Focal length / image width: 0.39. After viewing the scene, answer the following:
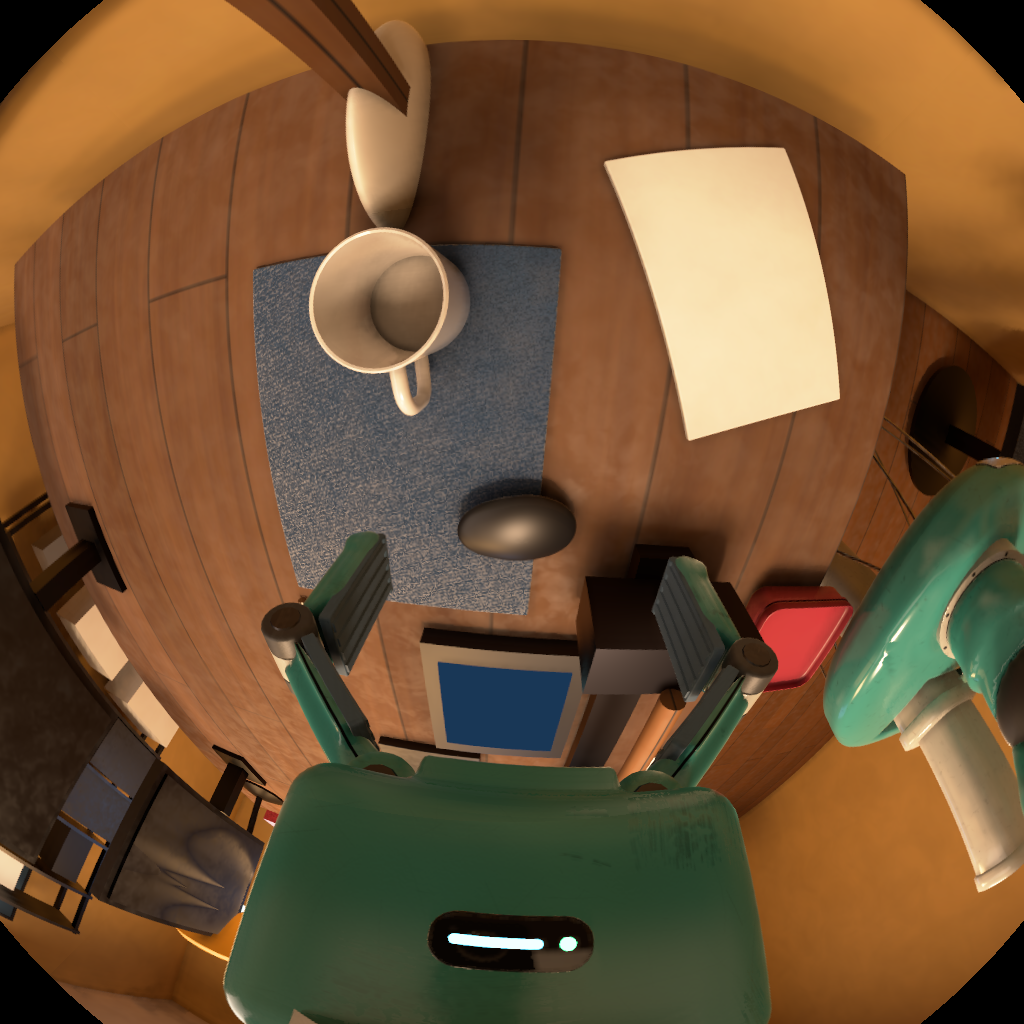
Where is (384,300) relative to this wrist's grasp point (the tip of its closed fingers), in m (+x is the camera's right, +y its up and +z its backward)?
(-0.107, 0.191, -0.140)

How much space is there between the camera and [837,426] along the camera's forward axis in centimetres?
30.4

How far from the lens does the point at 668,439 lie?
12.95 inches

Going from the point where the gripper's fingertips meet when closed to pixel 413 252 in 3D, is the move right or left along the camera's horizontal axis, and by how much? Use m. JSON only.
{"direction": "left", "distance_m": 0.078}

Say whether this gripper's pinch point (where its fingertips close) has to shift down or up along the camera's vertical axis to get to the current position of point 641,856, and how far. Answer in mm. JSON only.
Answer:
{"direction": "down", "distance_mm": 24}

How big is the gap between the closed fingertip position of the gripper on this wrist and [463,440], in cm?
22.2

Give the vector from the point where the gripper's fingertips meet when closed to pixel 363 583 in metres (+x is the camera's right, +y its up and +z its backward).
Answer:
(-0.049, 0.000, 0.023)

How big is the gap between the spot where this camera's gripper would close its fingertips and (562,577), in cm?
27.8

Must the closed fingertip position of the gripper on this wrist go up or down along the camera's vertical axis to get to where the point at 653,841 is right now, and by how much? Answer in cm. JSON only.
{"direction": "down", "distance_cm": 2.3}

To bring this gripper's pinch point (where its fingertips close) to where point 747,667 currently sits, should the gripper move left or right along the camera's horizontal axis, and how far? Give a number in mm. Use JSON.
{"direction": "right", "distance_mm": 54}

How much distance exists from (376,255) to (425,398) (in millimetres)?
113

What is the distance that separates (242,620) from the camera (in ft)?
1.584

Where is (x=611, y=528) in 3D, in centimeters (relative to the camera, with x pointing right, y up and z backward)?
(9.6, -1.6, -37.4)

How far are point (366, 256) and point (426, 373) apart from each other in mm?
101

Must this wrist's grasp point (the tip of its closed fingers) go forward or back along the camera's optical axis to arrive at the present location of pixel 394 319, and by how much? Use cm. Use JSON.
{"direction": "forward", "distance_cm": 14.8}

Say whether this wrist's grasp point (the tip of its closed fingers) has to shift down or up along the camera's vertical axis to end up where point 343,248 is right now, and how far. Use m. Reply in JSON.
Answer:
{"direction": "up", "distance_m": 0.179}

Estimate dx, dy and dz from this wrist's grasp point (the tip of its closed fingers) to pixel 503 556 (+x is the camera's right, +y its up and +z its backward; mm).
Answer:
(-13, -19, -223)

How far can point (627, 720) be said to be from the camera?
0.488 meters

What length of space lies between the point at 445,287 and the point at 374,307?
0.120m

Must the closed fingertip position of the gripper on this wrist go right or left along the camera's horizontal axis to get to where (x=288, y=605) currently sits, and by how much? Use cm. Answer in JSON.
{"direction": "left", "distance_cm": 6.4}
